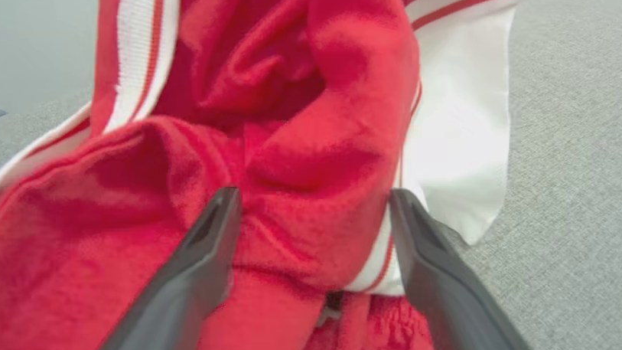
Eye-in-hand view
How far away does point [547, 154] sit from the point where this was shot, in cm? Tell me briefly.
The range from the camera to point [547, 154] is 24.7 centimeters.
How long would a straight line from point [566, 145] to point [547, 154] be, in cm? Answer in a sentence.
The real-world distance between point [566, 145] and point [547, 154] is approximately 2.1 centimeters.
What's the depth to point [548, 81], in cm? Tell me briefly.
The depth at point [548, 81] is 31.7 centimeters.
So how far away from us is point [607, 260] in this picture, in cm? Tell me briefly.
Point [607, 260] appears at a camera distance of 19.3 centimeters.
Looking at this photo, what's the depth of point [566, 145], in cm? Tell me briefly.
The depth of point [566, 145] is 25.6 centimeters.
